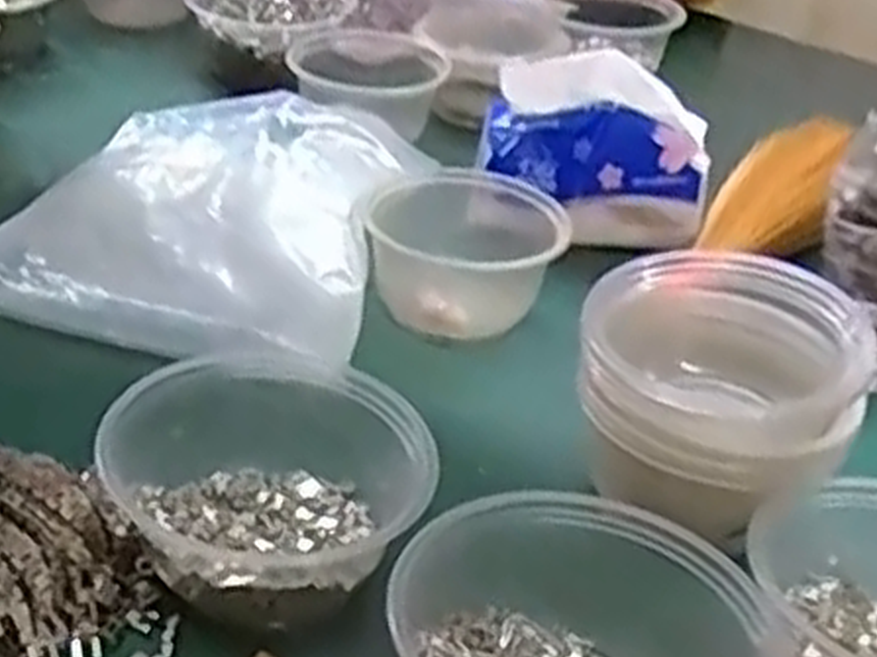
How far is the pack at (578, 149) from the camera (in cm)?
75.5
